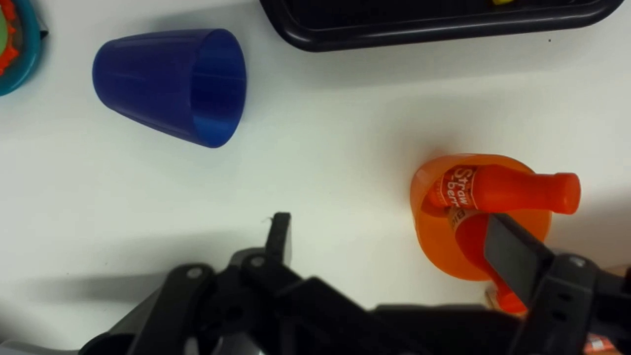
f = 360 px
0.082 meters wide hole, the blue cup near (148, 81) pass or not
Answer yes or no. Yes
